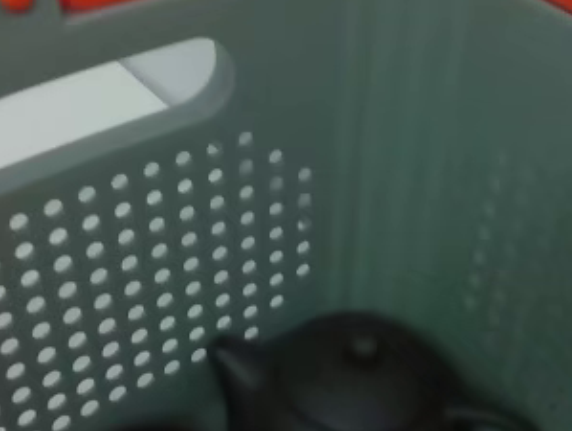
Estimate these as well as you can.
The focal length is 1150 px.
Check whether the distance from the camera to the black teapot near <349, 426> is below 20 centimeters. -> No
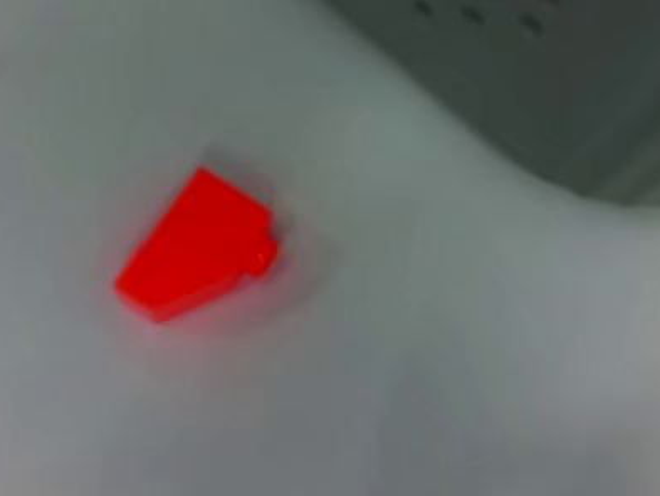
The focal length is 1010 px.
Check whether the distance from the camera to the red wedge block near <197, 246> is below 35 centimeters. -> Yes
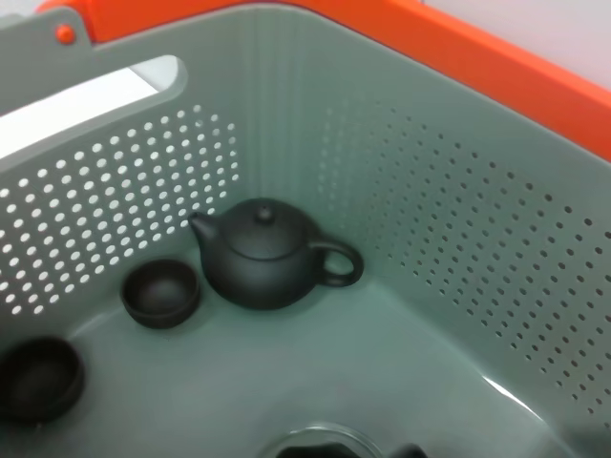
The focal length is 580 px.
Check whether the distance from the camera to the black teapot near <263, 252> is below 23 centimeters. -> No
